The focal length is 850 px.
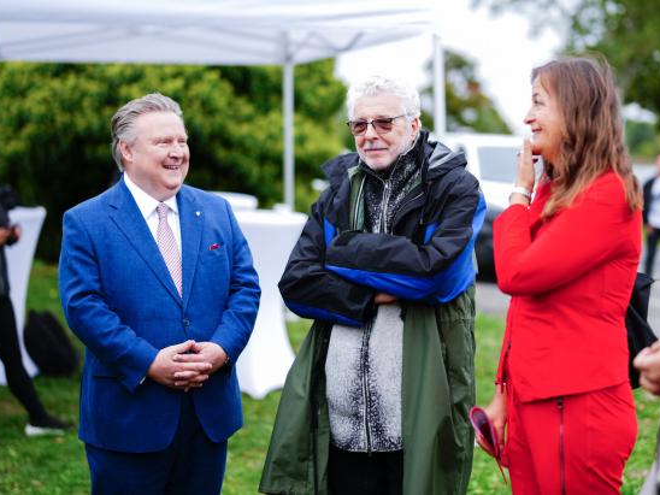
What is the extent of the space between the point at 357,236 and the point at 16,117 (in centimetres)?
1136

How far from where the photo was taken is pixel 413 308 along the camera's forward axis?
3.04 m

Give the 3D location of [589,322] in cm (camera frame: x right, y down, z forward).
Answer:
(78, 22, 254)

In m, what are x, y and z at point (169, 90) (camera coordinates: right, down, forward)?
(-2.41, -2.35, 12.80)

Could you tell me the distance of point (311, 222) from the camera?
327cm

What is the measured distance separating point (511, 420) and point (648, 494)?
1.83 ft

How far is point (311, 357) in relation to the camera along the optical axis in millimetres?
3105

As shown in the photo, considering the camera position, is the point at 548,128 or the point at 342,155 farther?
the point at 342,155

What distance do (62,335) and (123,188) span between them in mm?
4587

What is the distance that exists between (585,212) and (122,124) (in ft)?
5.61

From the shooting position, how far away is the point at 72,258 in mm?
3028

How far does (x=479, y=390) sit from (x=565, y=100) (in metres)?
4.70

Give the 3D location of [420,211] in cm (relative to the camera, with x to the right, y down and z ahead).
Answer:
(33, -13, 309)

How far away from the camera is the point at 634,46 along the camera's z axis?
1257 inches

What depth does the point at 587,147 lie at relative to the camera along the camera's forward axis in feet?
8.35

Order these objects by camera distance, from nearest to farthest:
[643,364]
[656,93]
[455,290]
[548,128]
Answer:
1. [643,364]
2. [548,128]
3. [455,290]
4. [656,93]

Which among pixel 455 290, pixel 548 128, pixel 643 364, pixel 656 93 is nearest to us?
pixel 643 364

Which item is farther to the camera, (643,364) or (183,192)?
(183,192)

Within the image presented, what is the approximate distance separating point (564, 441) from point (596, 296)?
443mm

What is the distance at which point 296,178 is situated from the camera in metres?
14.1

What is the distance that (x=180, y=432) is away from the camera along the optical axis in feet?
10.3

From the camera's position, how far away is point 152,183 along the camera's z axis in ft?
10.4

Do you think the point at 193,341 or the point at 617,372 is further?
the point at 193,341
